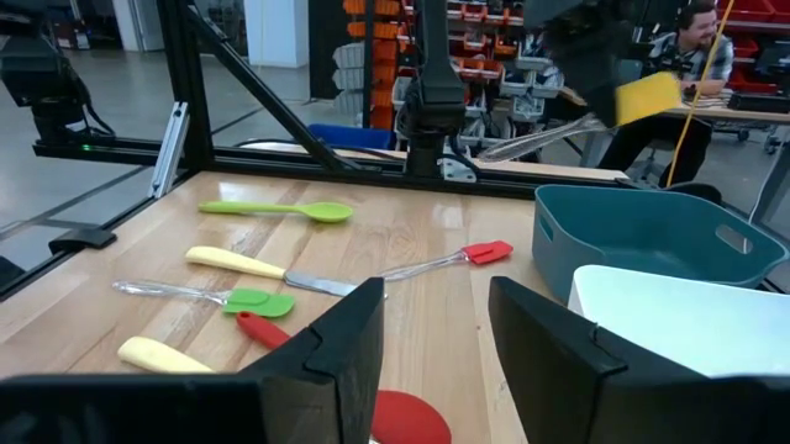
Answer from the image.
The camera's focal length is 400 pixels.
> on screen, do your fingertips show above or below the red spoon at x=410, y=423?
The fingertips appear above the red spoon at x=410, y=423 in the frame.
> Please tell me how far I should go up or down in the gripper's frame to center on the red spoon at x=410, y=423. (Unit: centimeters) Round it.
You'd move 17 cm down.
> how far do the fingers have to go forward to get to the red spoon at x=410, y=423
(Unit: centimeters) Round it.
About 11 cm, forward only.
